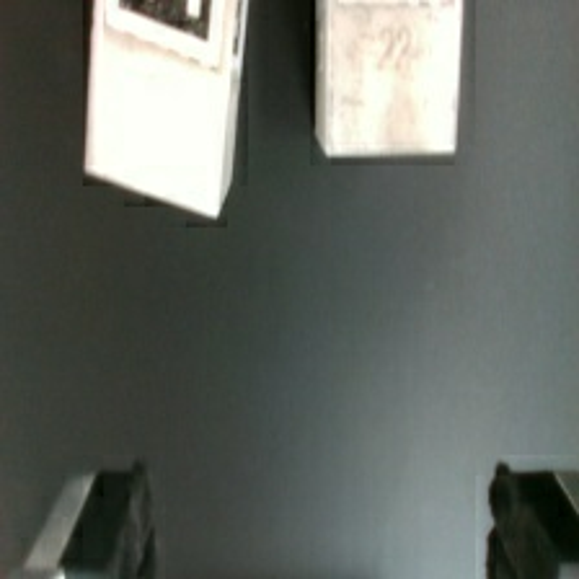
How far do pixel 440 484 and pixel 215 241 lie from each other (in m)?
0.09

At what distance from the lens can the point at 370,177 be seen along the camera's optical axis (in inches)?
4.93

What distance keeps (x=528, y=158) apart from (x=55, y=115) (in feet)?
0.47

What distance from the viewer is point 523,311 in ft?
0.44

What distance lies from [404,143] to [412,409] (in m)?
0.06

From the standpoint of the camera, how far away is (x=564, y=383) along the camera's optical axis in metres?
0.14

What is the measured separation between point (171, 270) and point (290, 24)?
5.5 centimetres

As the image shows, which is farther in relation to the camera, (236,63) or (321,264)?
(321,264)

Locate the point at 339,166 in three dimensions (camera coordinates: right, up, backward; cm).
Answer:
(1.4, 2.0, -12.5)

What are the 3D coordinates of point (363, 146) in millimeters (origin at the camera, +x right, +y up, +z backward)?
(16, 18, -93)

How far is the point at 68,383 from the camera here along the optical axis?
132mm

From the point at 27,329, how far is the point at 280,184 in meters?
0.08

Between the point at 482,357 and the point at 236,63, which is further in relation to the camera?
the point at 482,357

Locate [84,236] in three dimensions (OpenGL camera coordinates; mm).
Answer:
(-64, 8, -125)

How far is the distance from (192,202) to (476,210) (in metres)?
0.09

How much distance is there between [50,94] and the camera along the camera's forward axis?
0.386 ft

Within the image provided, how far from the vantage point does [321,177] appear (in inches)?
4.91

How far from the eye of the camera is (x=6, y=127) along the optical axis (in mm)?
119

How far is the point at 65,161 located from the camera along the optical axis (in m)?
0.12

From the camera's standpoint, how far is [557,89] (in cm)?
12.3

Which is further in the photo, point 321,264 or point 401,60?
point 321,264
